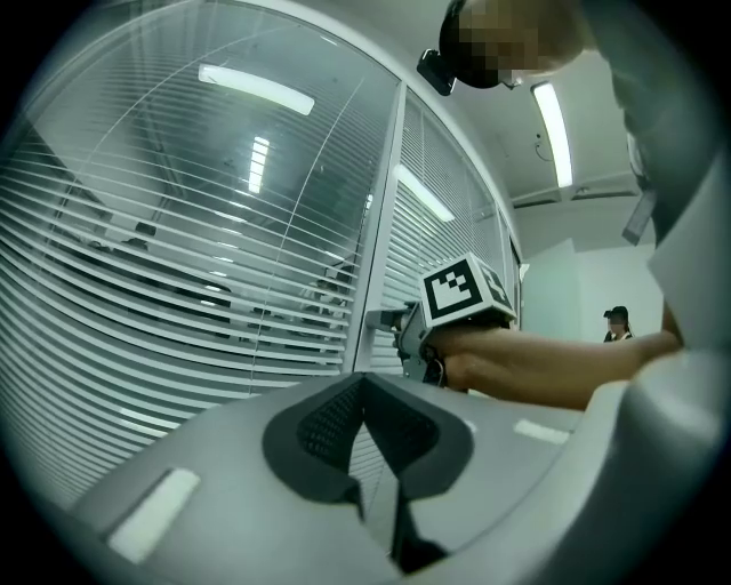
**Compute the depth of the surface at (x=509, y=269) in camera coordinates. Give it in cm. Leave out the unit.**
141.6

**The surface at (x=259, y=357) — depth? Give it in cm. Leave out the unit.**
22.7

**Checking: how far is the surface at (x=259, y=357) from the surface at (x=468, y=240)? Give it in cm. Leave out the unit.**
91.5

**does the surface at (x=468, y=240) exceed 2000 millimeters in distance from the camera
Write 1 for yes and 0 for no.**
0

